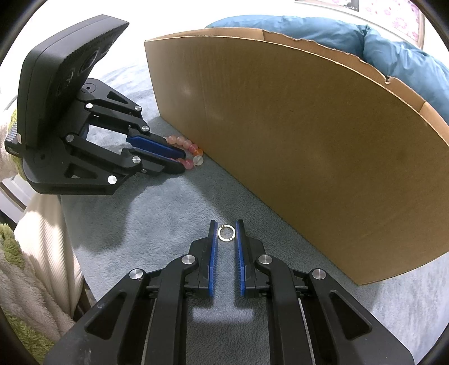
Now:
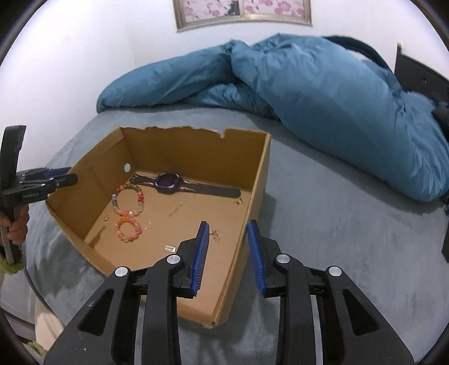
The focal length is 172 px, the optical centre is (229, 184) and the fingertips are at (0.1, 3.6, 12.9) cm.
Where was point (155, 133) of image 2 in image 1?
[310, 49]
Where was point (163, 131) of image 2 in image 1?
[322, 51]
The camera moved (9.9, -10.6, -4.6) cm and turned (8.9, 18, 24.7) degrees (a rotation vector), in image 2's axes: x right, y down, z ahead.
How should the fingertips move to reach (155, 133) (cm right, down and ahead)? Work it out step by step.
In image 1: (310, 49)
Lens distortion: too large to triangulate
Depth by eye ≈ 27.0 cm
Right of the camera ≈ -12.9 cm
Down from the camera ≈ -8.9 cm
From the fingertips = (right, down, depth) − fingertips = (-12.9, -8.9, 27.0) − (0.1, 3.6, 12.9) = (-13.0, -12.5, 14.1) cm
If I closed now, would that point be between the fingertips? no
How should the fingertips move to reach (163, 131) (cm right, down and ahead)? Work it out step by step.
In image 1: (322, 51)
Lens distortion: too large to triangulate
Depth by eye ≈ 26.3 cm
Right of the camera ≈ -11.0 cm
Down from the camera ≈ -8.8 cm
From the fingertips = (right, down, depth) − fingertips = (-11.0, -8.8, 26.3) − (0.1, 3.6, 12.9) = (-11.1, -12.4, 13.4) cm
If I closed now, would that point be between the fingertips? no
